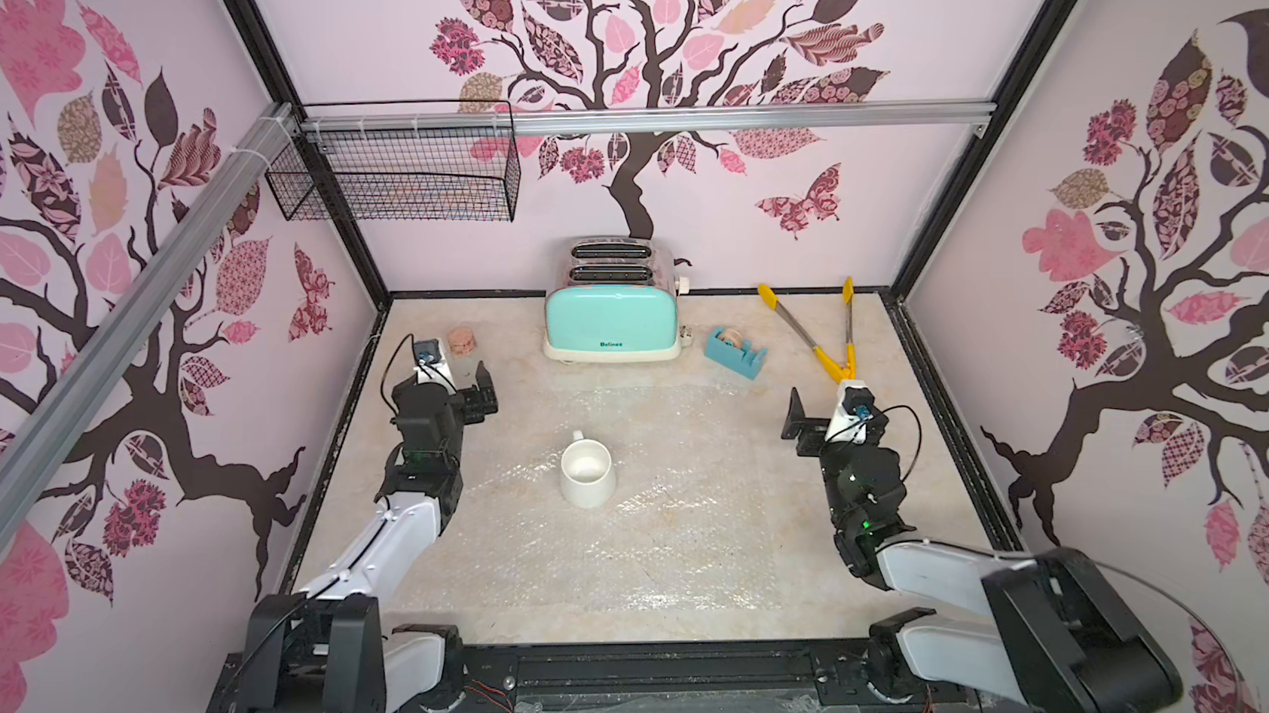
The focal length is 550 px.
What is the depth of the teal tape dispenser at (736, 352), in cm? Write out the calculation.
True size ≈ 11.8 cm
Opposite edges: (708, 338), (763, 365)
Apparent size = √((763 - 708)² + (365 - 338)²) = 61 px
Depth = focal length · true size / apparent size = 550 · 11.8 / 61 = 106.4 cm
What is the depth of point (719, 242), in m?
1.207
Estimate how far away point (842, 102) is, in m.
0.953
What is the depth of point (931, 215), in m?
1.121
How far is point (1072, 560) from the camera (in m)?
0.470
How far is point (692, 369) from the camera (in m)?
1.105
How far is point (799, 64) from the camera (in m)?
0.896
